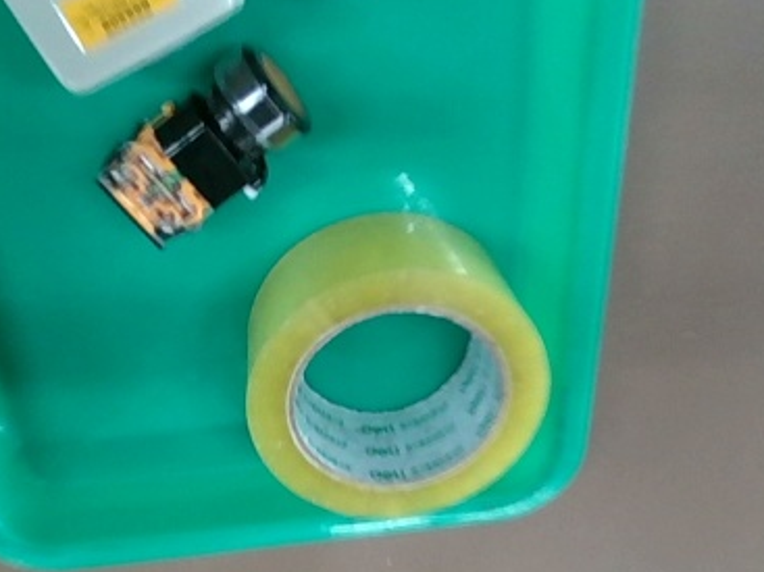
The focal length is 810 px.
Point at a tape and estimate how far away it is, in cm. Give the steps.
Location: (421, 458)
Edge pixels: (398, 215), (398, 514)
Apparent size = 514 - 215 = 299 px
Actual size ~ 11.7 cm
Depth = focal length * actual size / apparent size = 810 * 11.7 / 299 = 31.7 cm
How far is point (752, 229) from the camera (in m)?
0.311
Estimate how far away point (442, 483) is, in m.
0.315
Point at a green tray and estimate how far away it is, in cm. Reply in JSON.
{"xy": [69, 358], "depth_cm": 32.2}
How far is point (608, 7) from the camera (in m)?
0.249
